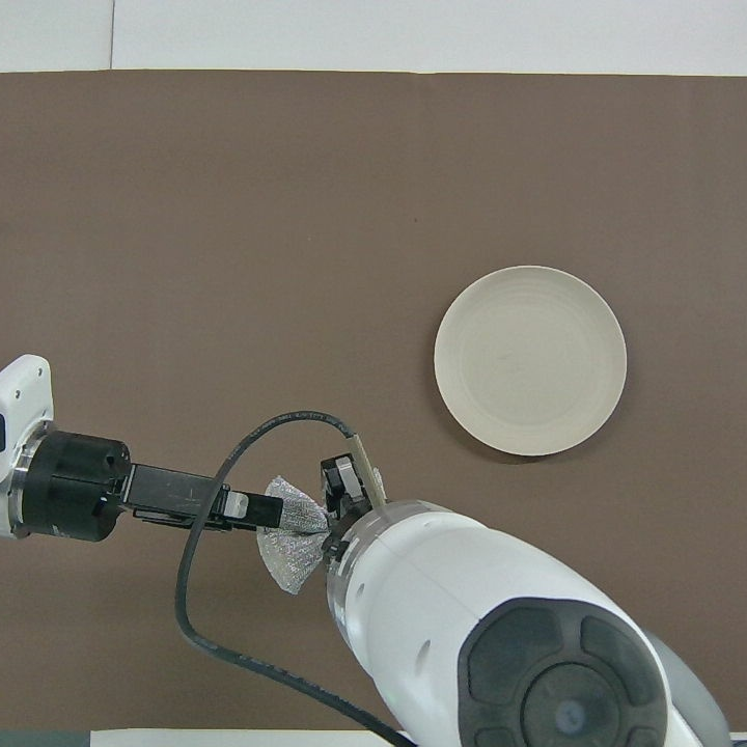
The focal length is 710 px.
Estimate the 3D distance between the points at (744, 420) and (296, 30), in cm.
74.0
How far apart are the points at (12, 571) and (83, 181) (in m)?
0.475
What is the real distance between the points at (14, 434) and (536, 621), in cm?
39.2
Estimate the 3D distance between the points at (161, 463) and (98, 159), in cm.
38.7
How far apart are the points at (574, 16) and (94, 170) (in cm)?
64.0
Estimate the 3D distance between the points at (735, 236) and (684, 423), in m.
0.244
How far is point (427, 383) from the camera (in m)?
0.850
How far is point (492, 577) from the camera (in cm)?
23.8
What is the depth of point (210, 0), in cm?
91.6
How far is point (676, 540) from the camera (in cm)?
83.9
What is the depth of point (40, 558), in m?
0.827
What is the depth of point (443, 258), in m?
0.877
